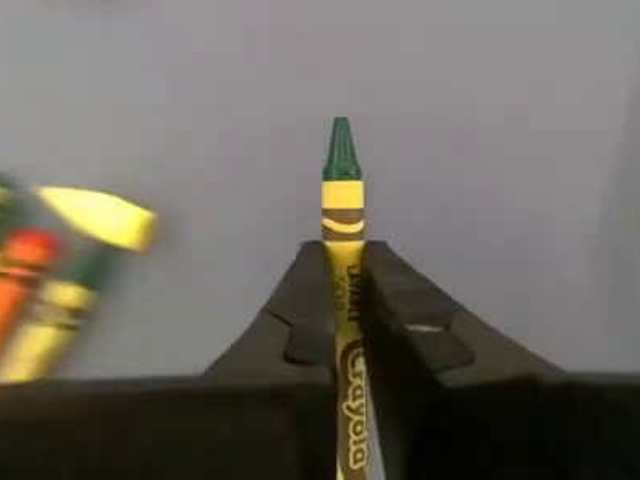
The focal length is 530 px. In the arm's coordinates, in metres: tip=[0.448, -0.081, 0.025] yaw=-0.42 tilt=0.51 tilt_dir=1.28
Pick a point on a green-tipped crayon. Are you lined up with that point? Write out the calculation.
Green-tipped crayon: pixel (340, 205)
Going straight down, the gripper lands at: (343, 273)
Gap right in the image ≈ -0.001 m
Gap up in the image ≈ 0.014 m
Image right, in the arm's axes = (cos(yaw), sin(yaw)) = (cos(-0.42), sin(-0.42)) = (0.913, -0.408)
Image up, in the arm's axes = (-sin(yaw), cos(yaw)) = (0.408, 0.913)
Move = gap right · image right + gap up · image up = -0.001 · (0.913, -0.408) + 0.014 · (0.408, 0.913) = (0.005, 0.013) m
Goal = tip + move = (0.448, -0.081) + (0.005, 0.013) = (0.453, -0.068) m
Distance to move = √(0.005² + 0.013²) = 0.014 m
Lined up (within 0.02 m)? 0.014 < 0.02, so yes
